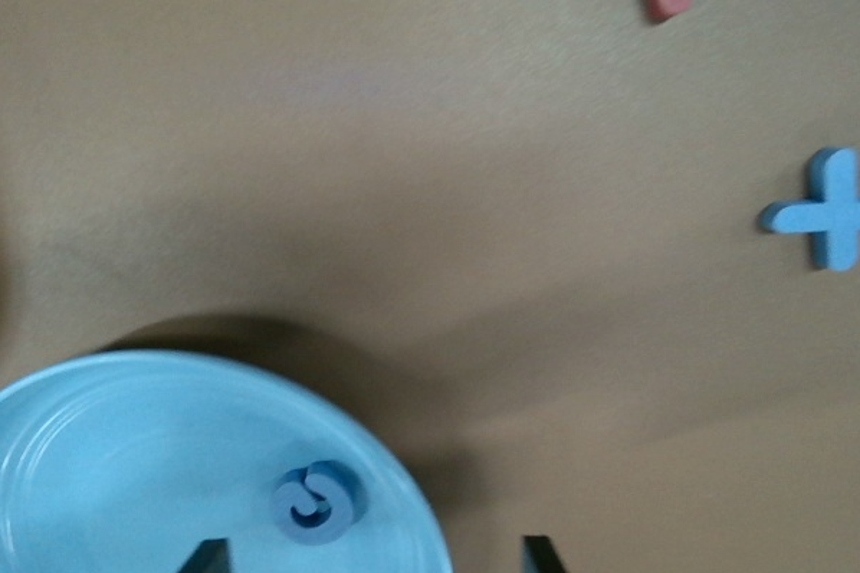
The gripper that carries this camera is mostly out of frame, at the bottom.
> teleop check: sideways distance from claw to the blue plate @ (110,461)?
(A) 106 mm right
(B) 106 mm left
B
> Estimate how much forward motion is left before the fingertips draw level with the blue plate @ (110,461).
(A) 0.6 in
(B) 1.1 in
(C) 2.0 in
C
